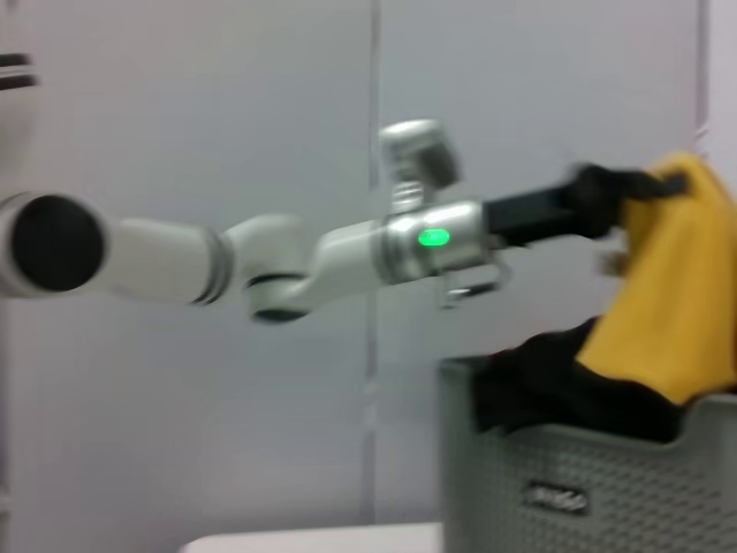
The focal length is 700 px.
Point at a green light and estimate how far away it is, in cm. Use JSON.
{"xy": [431, 236], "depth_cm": 54.3}
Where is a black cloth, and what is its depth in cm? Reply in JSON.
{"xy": [531, 385], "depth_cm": 59.1}
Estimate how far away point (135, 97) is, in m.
0.804
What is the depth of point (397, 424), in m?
0.854
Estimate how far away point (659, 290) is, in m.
0.486
